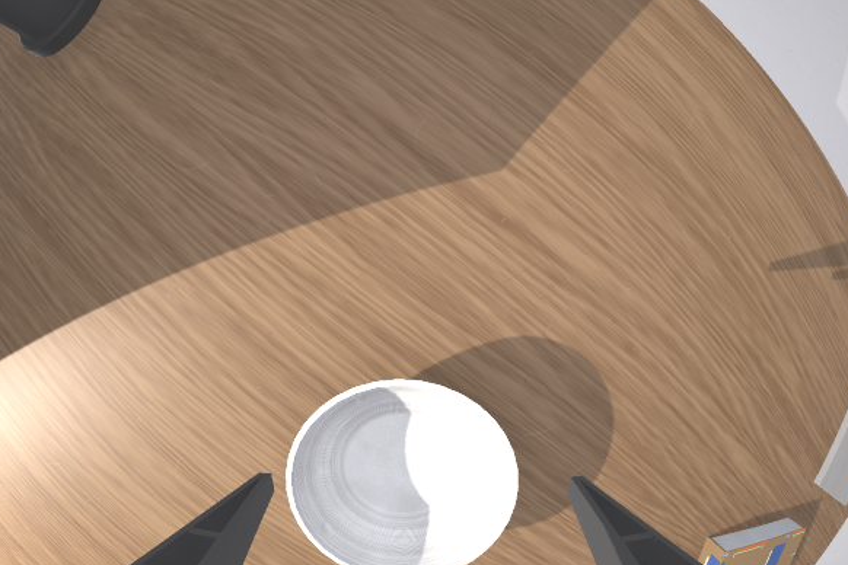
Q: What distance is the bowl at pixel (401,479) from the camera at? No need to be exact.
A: Roughly 24 centimeters
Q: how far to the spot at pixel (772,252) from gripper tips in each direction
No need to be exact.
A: Right by 26 centimeters, up by 6 centimeters, forward by 16 centimeters
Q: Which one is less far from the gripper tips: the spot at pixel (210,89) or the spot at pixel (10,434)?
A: The spot at pixel (210,89)
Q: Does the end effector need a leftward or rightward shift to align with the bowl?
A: Left
